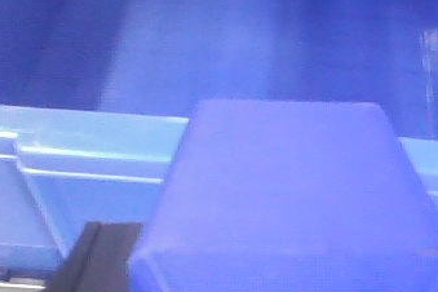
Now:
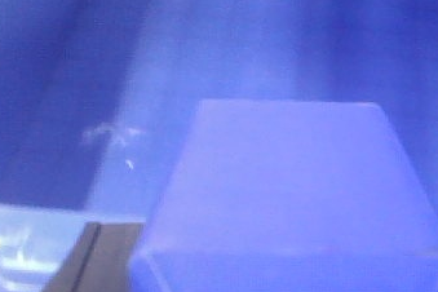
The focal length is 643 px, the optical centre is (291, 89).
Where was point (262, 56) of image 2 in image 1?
[243, 19]
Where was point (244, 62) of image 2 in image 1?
[226, 25]
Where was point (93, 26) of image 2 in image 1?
out of view
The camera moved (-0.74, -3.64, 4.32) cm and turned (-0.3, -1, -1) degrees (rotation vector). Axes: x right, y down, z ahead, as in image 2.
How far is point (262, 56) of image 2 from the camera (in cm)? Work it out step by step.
Match in image 1: (243, 19)
Lens distortion: small
With the camera's turn undone = (243, 19) rotated by (0.3, 1, 1) degrees = (256, 15)
Shift in y = 15 − 56 = -41 px
Pixels from centre = 15 − 89 = -74 px
Depth = (focal length × move down − pixels from centre × move ahead) / shift = (643 × (-3.64) − (-74) × 4.32) / (-41) = (-2340.52 − (-319.68)) / (-41) = -2020.84 / (-41) = 49.3 cm
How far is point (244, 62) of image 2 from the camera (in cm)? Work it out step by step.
Match in image 1: (226, 25)
Lens distortion: small
With the camera's turn undone = (226, 25) rotated by (0.3, 1, 1) degrees = (238, 21)
Shift in y = 21 − 62 = -41 px
Pixels from centre = 21 − 89 = -68 px
Depth = (focal length × move down − pixels from centre × move ahead) / shift = (643 × (-3.64) − (-68) × 4.32) / (-41) = (-2340.52 − (-293.76)) / (-41) = -2046.76 / (-41) = 49.9 cm
